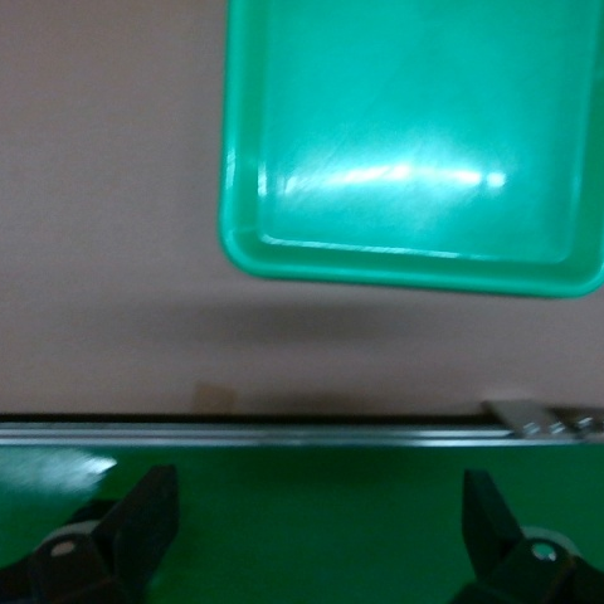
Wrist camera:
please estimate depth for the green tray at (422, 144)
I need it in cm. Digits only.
32.0

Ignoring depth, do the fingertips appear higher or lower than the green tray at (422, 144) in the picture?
lower

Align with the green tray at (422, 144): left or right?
right

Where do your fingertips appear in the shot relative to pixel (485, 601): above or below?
above

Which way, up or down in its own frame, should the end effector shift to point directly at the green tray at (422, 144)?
up

